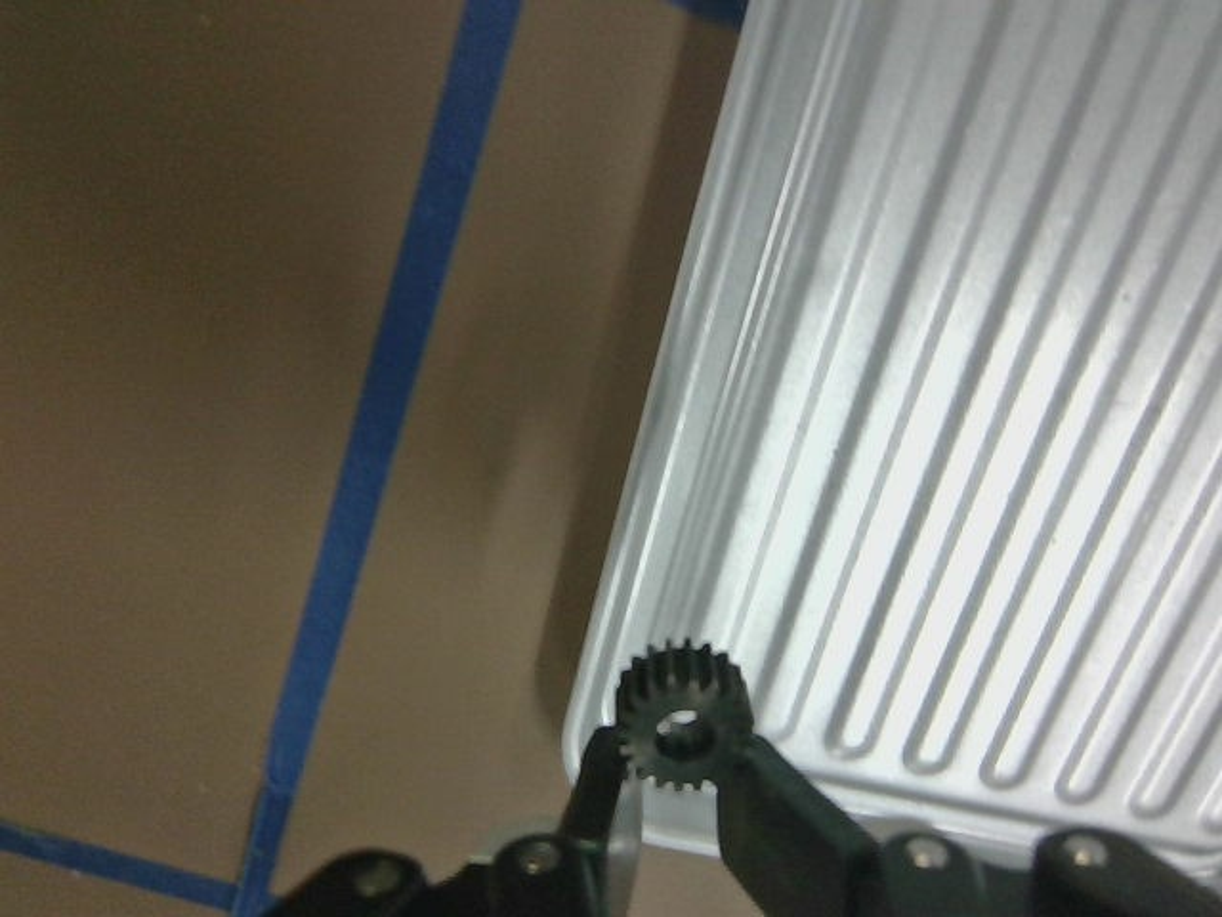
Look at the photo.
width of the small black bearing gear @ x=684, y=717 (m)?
0.02 m
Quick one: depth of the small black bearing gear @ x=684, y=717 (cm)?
15 cm
